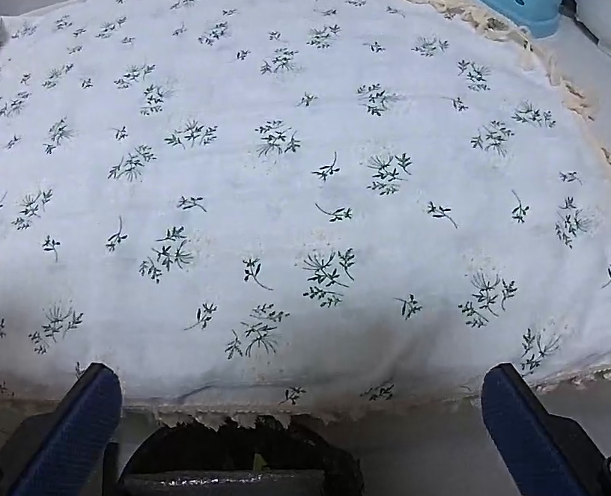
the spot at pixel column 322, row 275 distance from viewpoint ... 12.6 inches
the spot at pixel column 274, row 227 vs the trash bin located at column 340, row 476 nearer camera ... the spot at pixel column 274, row 227
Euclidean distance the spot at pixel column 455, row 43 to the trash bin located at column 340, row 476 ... 18.9 inches
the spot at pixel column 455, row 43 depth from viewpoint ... 17.7 inches
